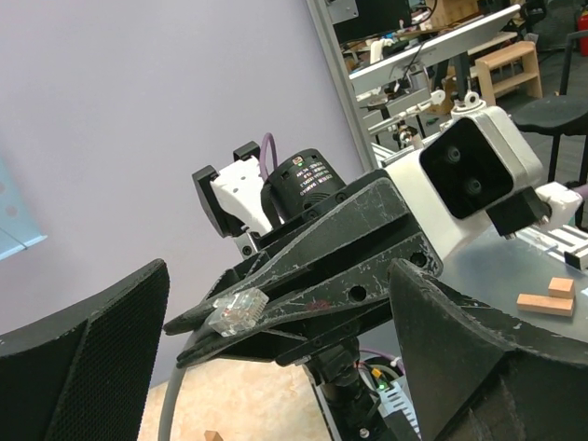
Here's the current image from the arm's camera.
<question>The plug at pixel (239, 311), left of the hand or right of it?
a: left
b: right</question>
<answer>a</answer>
